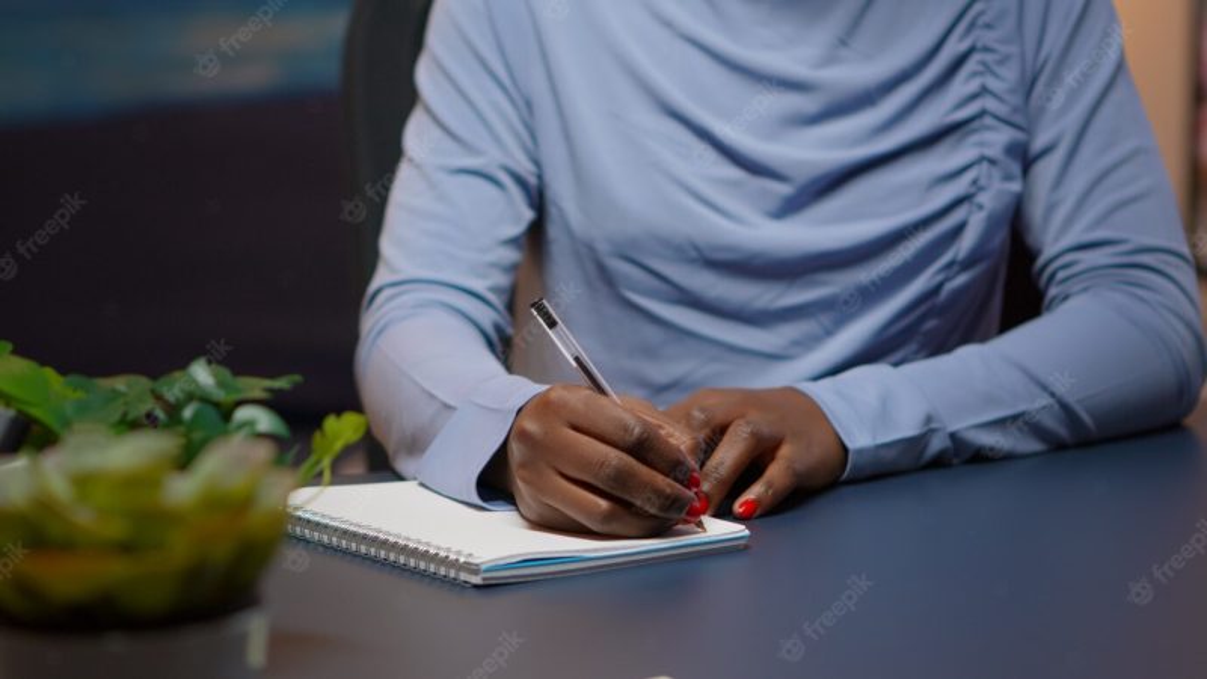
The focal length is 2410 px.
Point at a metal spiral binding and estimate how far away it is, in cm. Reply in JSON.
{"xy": [380, 545], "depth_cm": 110.4}
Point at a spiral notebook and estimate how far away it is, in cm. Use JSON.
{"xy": [479, 536], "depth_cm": 112.5}
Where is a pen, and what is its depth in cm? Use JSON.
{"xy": [575, 355], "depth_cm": 120.4}
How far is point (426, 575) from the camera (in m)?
1.080
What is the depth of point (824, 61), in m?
1.551
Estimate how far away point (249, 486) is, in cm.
76.2
